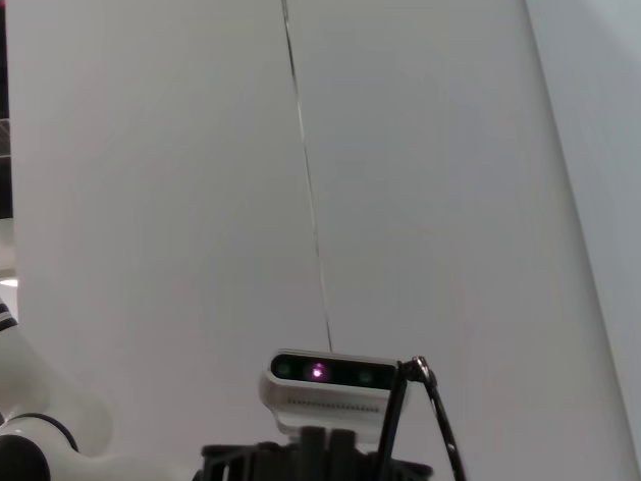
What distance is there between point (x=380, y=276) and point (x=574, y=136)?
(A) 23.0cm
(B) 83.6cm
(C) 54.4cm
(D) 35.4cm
D
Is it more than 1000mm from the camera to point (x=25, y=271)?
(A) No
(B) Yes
A
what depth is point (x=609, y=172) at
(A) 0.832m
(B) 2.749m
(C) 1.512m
A
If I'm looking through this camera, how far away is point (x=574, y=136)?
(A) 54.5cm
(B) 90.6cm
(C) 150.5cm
B
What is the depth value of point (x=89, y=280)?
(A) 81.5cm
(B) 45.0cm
A
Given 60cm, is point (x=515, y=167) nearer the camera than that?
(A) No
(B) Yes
A
